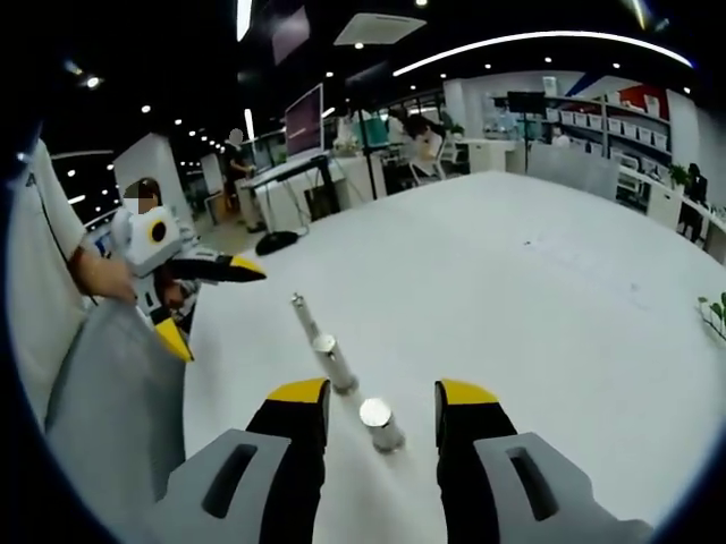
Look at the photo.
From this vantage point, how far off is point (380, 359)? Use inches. Its depth is about 9.2 in.
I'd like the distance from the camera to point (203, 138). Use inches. Somewhere near 147.0 in.
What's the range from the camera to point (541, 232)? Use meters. That's 0.393 m.
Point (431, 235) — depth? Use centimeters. Looks like 45.1 cm.
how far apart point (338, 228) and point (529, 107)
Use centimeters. It comes to 384.8 cm.
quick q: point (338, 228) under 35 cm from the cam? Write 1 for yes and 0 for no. 0
